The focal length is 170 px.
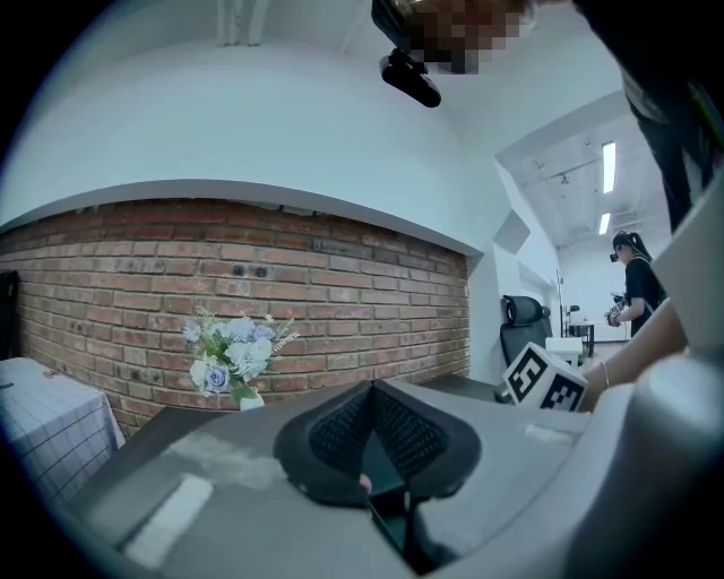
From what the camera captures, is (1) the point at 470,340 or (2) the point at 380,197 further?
(1) the point at 470,340

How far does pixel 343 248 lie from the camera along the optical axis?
0.61 meters

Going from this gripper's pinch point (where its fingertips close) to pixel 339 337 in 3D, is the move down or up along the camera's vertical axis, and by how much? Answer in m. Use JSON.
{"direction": "down", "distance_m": 0.098}

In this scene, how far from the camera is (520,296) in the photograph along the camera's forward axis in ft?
2.31

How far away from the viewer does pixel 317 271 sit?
558 millimetres

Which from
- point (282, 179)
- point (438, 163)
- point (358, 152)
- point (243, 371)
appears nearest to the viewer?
point (243, 371)

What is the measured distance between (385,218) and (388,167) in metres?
0.23

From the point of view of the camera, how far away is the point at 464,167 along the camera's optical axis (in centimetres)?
90.7

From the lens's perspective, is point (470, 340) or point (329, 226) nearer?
point (329, 226)

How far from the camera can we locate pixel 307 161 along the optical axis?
1.434 feet

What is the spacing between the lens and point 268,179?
0.38 meters

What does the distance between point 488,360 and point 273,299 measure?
1.04 m

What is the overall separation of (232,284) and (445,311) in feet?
2.92

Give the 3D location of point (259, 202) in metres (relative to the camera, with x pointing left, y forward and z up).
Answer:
(0.347, 0.467, 0.296)

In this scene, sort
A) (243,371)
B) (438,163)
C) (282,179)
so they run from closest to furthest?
(243,371) < (282,179) < (438,163)

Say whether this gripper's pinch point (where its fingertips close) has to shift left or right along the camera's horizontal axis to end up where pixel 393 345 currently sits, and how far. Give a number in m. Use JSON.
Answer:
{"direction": "right", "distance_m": 0.100}

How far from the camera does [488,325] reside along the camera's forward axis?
794 millimetres

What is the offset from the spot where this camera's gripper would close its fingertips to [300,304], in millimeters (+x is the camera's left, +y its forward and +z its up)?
(216, 412, 17)

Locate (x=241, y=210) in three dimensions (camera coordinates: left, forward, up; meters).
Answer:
(0.409, 0.458, 0.273)

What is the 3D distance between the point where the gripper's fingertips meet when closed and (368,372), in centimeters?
54.0

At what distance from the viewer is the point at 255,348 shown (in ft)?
0.90

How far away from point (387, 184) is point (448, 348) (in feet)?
2.62

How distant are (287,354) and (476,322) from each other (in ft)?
3.10

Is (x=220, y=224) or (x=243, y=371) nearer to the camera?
(x=243, y=371)

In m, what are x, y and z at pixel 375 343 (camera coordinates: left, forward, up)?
(-0.035, 0.621, -0.187)

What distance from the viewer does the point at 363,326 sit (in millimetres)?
610

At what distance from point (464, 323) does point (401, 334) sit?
0.46 metres
